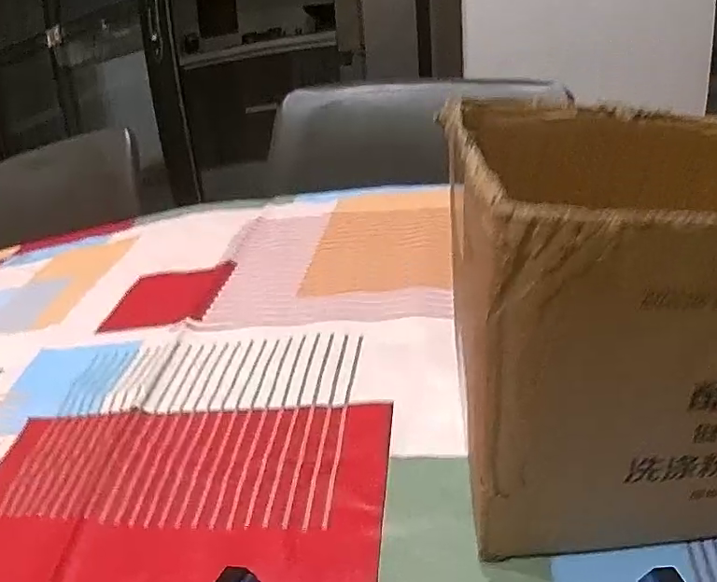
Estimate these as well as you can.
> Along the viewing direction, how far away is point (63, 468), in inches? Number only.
11.8
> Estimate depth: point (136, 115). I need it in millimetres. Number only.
2737
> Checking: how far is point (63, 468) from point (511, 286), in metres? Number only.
0.283
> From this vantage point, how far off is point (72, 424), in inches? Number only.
13.2
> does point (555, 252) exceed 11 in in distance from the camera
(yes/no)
No.
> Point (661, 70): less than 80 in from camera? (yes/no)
Yes.
